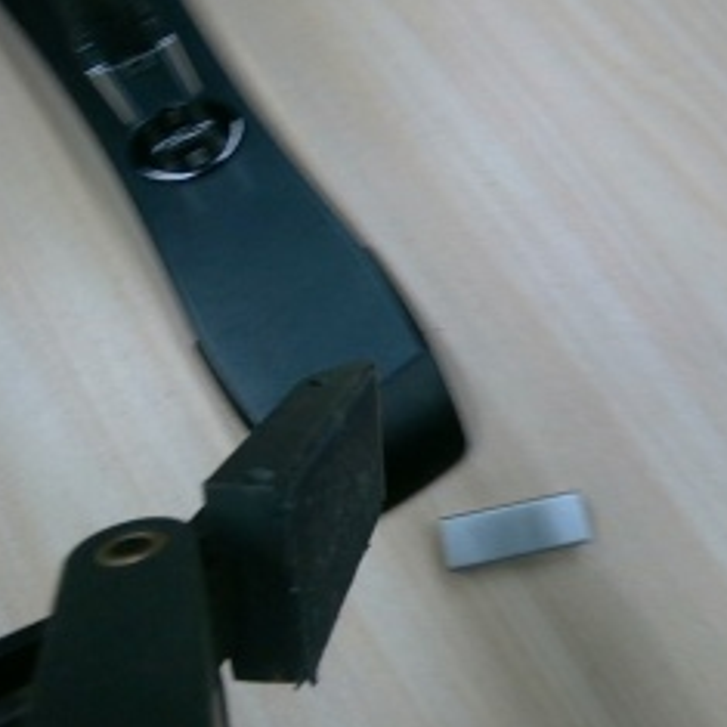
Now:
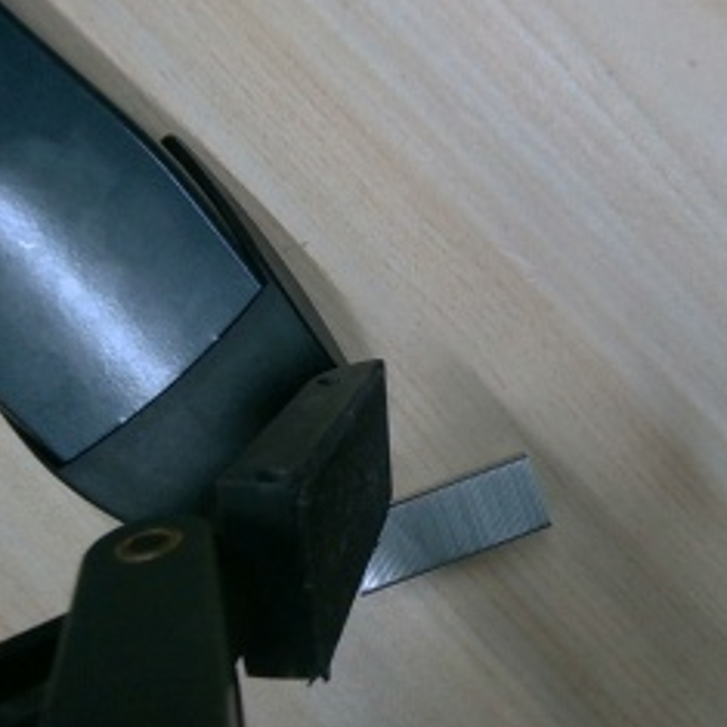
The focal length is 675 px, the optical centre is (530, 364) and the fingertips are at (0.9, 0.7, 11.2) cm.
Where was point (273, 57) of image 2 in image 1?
[442, 208]
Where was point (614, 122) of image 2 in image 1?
[656, 285]
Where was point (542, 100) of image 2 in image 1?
[612, 264]
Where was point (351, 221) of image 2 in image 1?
[474, 319]
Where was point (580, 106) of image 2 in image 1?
[635, 272]
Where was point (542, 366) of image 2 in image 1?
[590, 437]
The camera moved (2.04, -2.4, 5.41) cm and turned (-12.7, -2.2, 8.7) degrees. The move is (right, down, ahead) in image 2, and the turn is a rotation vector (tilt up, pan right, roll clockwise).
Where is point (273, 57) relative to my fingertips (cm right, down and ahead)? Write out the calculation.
Same point in image 1: (442, 208)
Lens distortion: small
Without the rotation = (442, 208) rotated by (12.7, 2.2, -8.7) degrees = (426, 56)
Shift in x = 426 - 273 = 153 px
Pixels from centre = 426 - 530 = -104 px
Depth = (focal length * move right - pixels from centre * move ahead) / shift = (675 * 2.04 - (-104) * 5.41) / 153 = (1377 - (-562.64)) / 153 = 1939.64 / 153 = 12.7 cm
Right of the camera = (x - centre x) * depth / focal length = (273 - 530) * 12.7 / 675 = -4.8 cm
Down from the camera = (y - centre y) * depth / focal length = (57 - 364) * 12.7 / 675 = -5.8 cm
From the fingertips = (right, down, depth) - fingertips = (-4.8, -5.8, 12.7) - (0.9, 0.7, 11.2) = (-5.7, -6.5, 1.5) cm
Would closing now pinch that exact spot? no
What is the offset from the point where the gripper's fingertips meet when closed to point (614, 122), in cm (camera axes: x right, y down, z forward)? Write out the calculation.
Same point in image 1: (656, 285)
Lens distortion: small
Without the rotation = (656, 285) rotated by (12.7, 2.2, -8.7) degrees = (665, 104)
Shift in x = 665 - 614 = 51 px
Pixels from centre = 665 - 530 = 135 px
Depth = (focal length * move right - pixels from centre * move ahead) / shift = (675 * 2.04 - 135 * 5.41) / 51 = (1377 - 730.35) / 51 = 646.65 / 51 = 12.7 cm
Right of the camera = (x - centre x) * depth / focal length = (614 - 530) * 12.7 / 675 = 1.6 cm
Down from the camera = (y - centre y) * depth / focal length = (122 - 364) * 12.7 / 675 = -4.6 cm
From the fingertips = (right, down, depth) - fingertips = (1.6, -4.6, 12.7) - (0.9, 0.7, 11.2) = (0.7, -5.3, 1.5) cm
Would closing now pinch that exact spot? no
